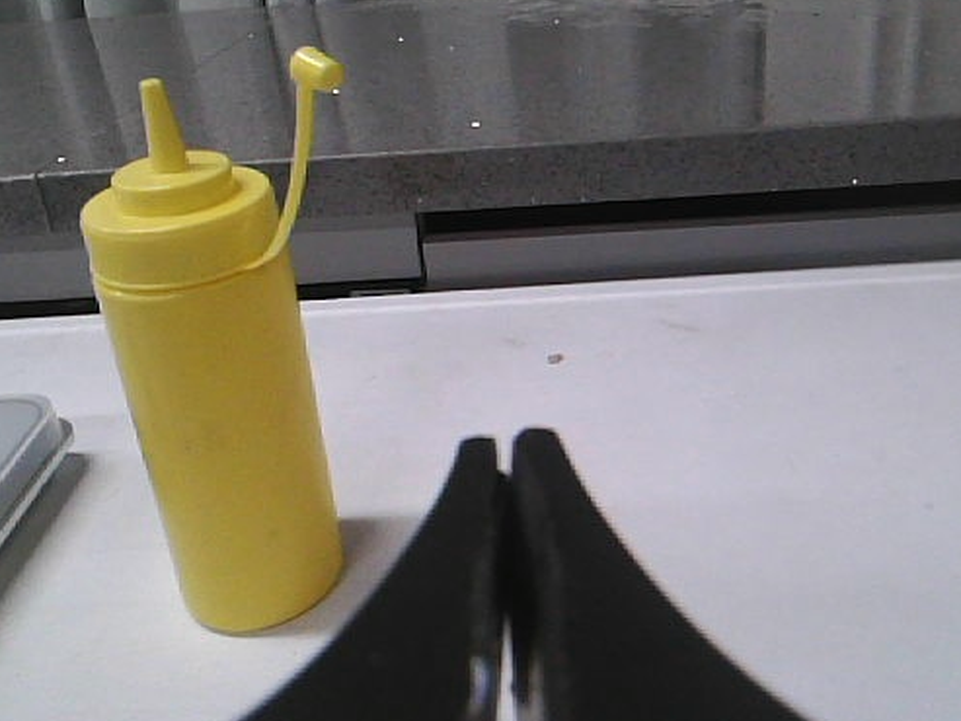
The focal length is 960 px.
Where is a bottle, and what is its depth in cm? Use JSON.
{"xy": [186, 232], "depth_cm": 29.6}
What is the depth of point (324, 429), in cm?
48.4
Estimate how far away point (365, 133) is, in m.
0.618
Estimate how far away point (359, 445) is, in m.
0.467
